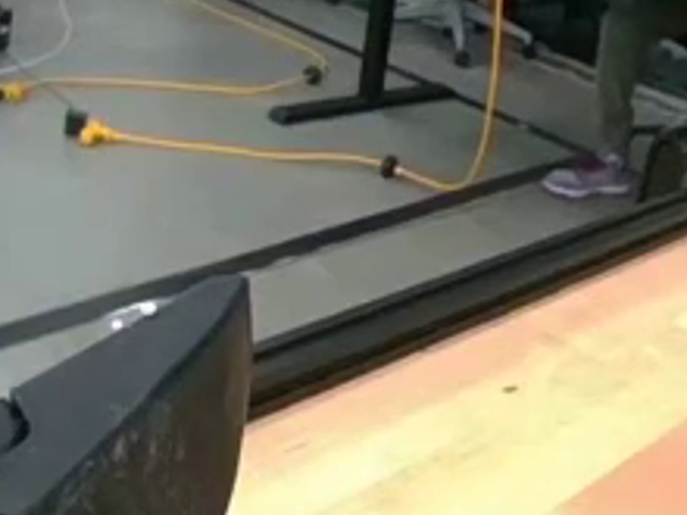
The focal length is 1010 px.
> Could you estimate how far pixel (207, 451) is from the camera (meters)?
Its depth is about 0.091 meters.
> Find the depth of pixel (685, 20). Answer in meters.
The depth is 2.159 meters.
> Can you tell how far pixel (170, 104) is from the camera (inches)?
Maybe 111.4 inches.
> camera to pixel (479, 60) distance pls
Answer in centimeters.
That's 349.7 centimeters.
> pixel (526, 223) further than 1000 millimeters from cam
Yes
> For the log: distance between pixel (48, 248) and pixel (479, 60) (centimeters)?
191.0 centimeters or so.
